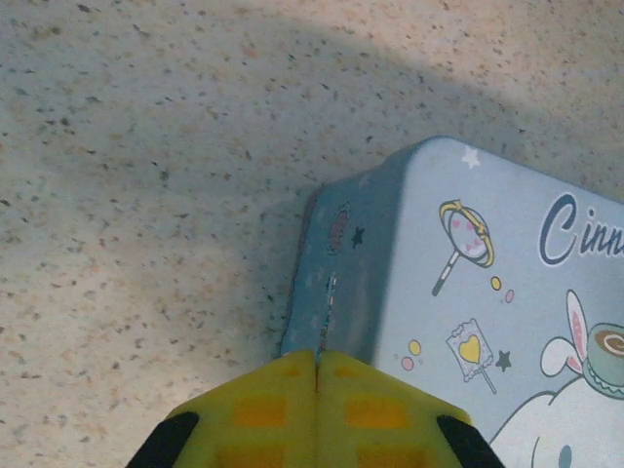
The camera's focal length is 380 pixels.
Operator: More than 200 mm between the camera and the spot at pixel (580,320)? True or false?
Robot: false
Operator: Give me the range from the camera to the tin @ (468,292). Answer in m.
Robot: I'd estimate 0.107 m.
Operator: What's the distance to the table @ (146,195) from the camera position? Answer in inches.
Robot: The depth is 5.6 in.
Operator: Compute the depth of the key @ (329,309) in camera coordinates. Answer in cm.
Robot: Roughly 12.2 cm.
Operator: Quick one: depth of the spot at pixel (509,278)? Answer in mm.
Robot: The depth is 112 mm.
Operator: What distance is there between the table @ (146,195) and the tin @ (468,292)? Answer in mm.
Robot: I'd say 115 mm.
